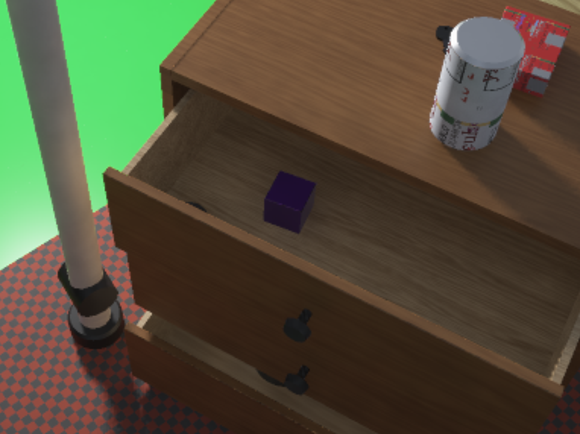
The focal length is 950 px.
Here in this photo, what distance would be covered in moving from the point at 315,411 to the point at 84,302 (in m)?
0.334

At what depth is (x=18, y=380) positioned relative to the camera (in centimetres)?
127.3

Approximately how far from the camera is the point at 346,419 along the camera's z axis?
1250mm

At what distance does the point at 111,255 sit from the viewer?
4.577 feet

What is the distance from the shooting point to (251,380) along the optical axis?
1.274 metres

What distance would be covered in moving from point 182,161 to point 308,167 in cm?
14.7

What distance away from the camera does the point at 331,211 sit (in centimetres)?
106.9

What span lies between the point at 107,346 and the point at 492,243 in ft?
1.830

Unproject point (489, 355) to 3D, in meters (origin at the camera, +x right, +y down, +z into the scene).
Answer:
(0.171, 0.119, 0.829)

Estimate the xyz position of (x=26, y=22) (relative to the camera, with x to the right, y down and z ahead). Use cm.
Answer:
(-23.5, -17.4, 82.6)

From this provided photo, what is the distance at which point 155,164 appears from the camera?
1.007 meters

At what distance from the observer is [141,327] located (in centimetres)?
119.2

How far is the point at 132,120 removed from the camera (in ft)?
8.107

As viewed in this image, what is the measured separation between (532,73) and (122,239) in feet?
1.498
